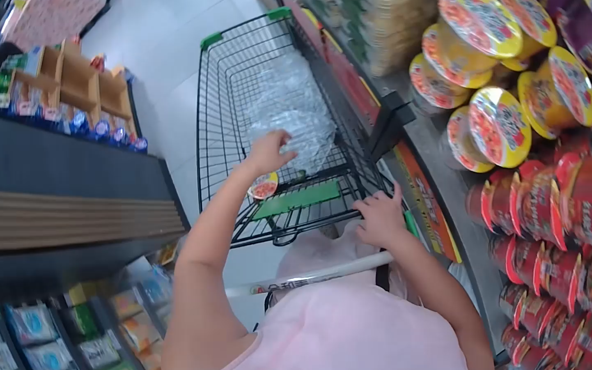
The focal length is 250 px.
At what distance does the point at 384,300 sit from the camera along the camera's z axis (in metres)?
0.303

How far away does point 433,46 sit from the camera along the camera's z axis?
1.075 feet

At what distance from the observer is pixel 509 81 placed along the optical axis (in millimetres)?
370

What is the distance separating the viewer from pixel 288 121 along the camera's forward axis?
3.350 ft

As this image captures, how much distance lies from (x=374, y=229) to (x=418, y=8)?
0.419 meters

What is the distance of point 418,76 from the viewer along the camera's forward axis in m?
0.430

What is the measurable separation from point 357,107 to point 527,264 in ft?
2.491

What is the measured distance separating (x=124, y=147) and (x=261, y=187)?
112.3cm

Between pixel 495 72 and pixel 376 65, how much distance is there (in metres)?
0.274

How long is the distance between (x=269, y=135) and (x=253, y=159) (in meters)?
0.069

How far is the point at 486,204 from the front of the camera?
0.382 m

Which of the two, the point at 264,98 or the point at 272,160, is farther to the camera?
the point at 264,98

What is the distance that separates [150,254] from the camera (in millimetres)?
1453

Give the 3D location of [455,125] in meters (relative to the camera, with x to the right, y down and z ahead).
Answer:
(0.303, -0.113, 0.405)

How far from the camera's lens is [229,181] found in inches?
17.17

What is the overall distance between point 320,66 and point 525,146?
835mm

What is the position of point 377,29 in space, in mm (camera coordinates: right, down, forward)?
(137, -261, 353)

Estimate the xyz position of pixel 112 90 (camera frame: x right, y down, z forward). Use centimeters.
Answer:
(-162.6, -82.2, 168.9)

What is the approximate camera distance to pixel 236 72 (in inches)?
40.03
